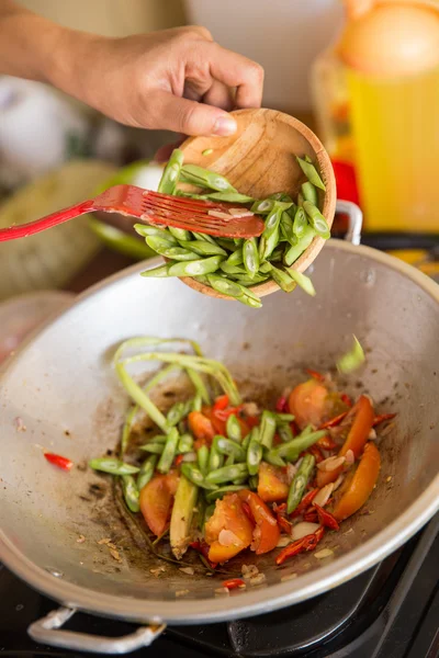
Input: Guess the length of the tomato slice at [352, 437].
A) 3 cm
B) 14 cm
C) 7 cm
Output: C
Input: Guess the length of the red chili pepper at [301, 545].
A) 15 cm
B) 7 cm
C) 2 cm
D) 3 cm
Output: D
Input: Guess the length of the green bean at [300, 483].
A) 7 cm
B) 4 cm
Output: B
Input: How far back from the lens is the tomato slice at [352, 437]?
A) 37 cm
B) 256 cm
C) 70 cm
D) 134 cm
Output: C
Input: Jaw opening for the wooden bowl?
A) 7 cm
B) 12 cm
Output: B
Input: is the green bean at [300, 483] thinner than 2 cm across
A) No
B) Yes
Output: B
